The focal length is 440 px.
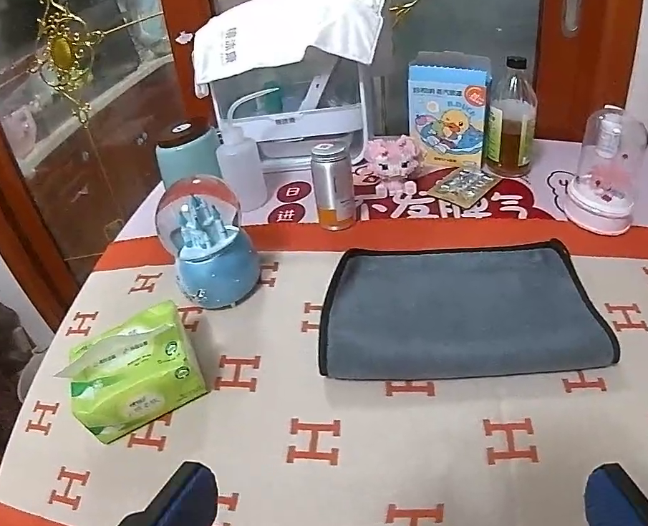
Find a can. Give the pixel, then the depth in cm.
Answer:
(333, 185), 56.1 cm

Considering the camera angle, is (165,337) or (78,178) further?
(78,178)

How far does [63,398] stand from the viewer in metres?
0.448

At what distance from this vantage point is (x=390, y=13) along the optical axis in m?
0.694

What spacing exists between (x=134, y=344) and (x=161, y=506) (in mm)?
353

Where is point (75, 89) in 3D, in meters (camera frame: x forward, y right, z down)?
(0.878, -0.602, -0.436)

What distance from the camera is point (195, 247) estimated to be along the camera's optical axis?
488 mm

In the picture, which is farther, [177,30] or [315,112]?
[177,30]

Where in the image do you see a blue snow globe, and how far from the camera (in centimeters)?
(206, 245), 48.4 centimeters

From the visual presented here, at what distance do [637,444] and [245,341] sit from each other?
410 millimetres

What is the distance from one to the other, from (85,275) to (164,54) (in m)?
0.755

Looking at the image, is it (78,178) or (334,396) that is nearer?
(334,396)

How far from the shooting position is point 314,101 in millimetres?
667

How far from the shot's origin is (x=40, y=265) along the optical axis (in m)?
1.205

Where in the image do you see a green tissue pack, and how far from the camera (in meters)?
(138, 370), 0.383 meters

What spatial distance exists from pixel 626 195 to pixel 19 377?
70.62 inches

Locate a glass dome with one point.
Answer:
[611, 169]

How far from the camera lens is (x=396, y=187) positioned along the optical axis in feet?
2.125

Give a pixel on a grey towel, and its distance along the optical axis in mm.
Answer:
(464, 313), 437 mm

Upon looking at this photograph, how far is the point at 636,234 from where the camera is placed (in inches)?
20.45

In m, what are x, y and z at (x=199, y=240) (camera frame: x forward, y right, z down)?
(0.483, -0.140, -0.029)

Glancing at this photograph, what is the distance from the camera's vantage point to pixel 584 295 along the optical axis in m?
0.424
